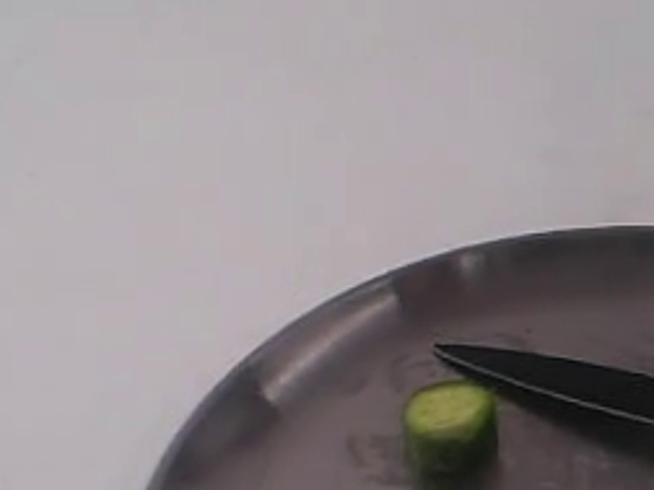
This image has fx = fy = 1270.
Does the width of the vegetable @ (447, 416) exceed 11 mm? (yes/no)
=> Yes.
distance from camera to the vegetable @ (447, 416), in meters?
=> 0.358 m.
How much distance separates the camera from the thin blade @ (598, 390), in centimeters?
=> 37.2 cm.
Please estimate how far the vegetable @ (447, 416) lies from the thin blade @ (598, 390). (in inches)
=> 1.9 in.
